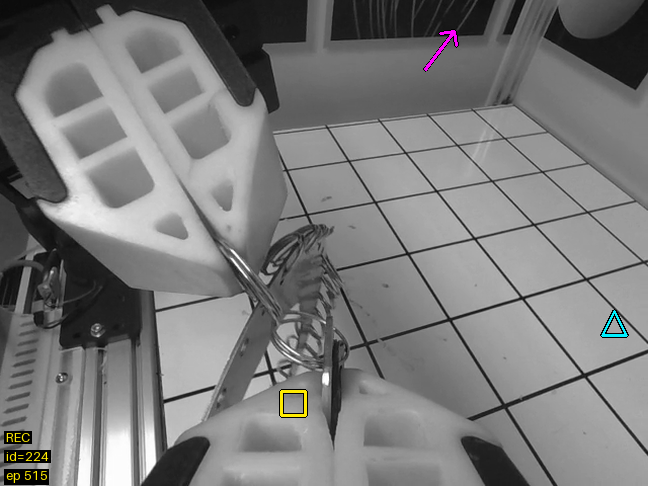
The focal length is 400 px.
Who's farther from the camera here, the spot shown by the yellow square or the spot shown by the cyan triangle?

spot shown by the cyan triangle

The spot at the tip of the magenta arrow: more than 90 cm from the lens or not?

no

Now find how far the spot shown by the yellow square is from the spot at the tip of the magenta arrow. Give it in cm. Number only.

81.5

